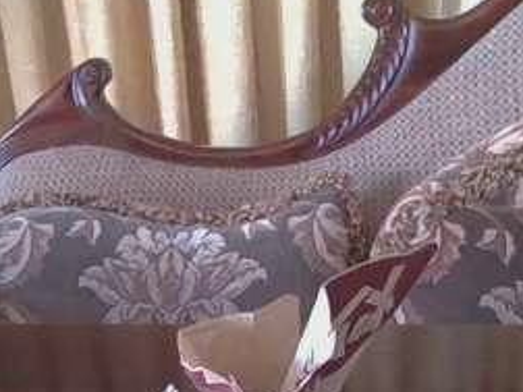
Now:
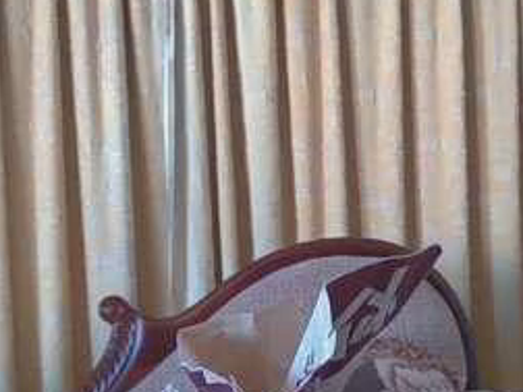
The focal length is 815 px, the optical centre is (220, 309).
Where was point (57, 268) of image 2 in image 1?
out of view
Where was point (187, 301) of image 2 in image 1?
[462, 5]
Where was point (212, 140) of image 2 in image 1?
out of view
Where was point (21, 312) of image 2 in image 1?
[262, 24]
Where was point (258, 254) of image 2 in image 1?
out of view
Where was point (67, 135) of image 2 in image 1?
out of view
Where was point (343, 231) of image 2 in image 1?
out of view
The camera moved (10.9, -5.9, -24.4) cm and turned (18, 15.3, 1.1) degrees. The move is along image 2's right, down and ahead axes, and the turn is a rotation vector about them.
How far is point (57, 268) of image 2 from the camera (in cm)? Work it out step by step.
Match in image 1: out of view, so can't triangulate
Depth by eye: about 229.6 cm
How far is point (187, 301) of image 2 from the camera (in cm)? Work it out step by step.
Match in image 1: (462, 5)
Lens distortion: small
Corrected for the turn = (462, 5) rotated by (-18, -15.3, -1.1) degrees = (226, 279)
Parallax in x = 226 - 187 = 39 px
Pixels from centre = 226 - 220 = 6 px
Depth = (focal length * move right - pixels from centre * move ahead) / parallax = (815 * 10.9 - 6 * (-24.4)) / 39 = (8883.5 - (-146.4)) / 39 = 9029.9 / 39 = 231.5 cm
